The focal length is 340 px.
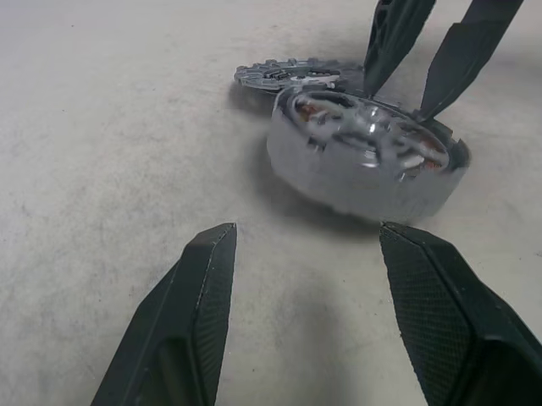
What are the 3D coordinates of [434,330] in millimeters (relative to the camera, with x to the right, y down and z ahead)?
(34, 26, 69)

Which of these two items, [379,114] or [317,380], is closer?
[317,380]

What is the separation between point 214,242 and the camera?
79 mm

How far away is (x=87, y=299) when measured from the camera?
0.114 meters

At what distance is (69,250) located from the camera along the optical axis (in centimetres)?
12.7

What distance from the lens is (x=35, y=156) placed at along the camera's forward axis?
0.166 m

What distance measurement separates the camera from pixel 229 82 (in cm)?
21.8

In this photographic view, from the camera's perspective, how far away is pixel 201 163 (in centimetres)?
16.4

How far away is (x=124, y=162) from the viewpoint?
0.164m

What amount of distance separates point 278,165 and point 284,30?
195 millimetres

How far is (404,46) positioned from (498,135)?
9.0 cm

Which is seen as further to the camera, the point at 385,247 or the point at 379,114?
the point at 379,114

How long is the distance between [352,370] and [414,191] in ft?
0.214

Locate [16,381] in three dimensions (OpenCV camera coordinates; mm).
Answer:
(-75, 52, 97)

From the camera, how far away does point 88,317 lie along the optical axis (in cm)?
11.0

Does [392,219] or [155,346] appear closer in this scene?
[155,346]

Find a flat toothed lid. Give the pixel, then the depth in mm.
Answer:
[288, 75], 202 mm

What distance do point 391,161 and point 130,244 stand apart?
104 mm
